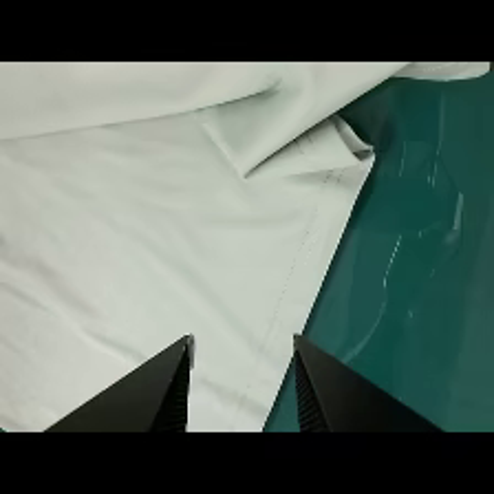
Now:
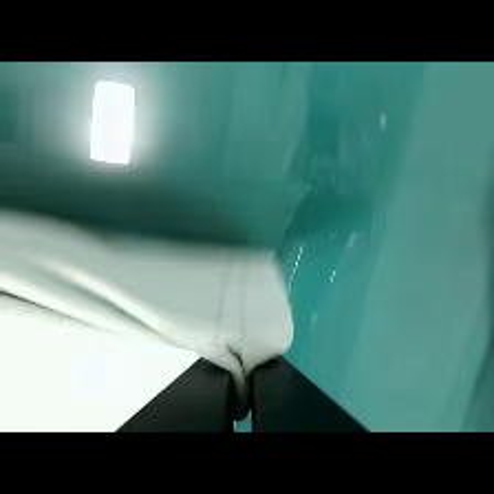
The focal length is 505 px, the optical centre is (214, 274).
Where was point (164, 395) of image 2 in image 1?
on the gripper
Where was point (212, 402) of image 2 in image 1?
on the gripper
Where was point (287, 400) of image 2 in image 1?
on the gripper
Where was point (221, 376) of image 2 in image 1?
on the gripper
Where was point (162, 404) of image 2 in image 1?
on the gripper
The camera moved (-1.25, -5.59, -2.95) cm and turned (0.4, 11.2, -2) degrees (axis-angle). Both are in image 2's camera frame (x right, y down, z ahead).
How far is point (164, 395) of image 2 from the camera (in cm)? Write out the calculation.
Same point in image 1: it moves with the camera, so can't triangulate
Depth by eye ≈ 12.1 cm
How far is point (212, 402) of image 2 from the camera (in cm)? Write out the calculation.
Same point in image 1: it moves with the camera, so can't triangulate
Depth by eye ≈ 11.8 cm
